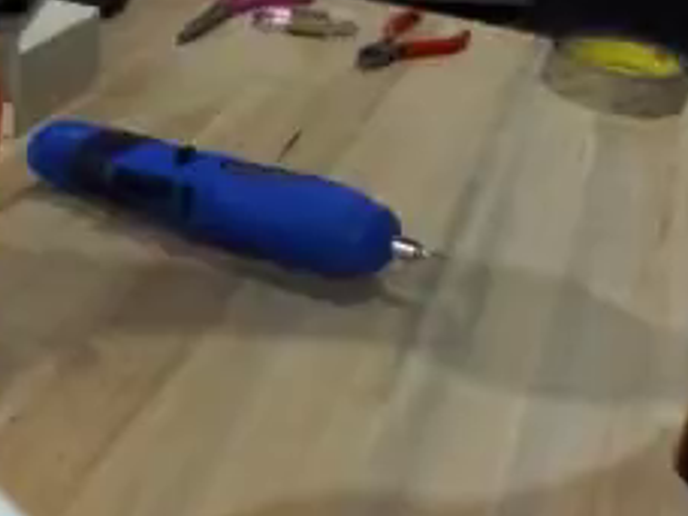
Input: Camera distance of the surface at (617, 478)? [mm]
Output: 460
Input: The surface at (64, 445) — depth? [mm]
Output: 417
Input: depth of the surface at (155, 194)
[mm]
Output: 565
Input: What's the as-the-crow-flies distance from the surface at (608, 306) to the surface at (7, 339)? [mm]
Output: 304
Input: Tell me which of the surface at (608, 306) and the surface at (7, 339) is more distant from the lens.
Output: surface at (608, 306)
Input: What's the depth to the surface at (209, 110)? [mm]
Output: 730
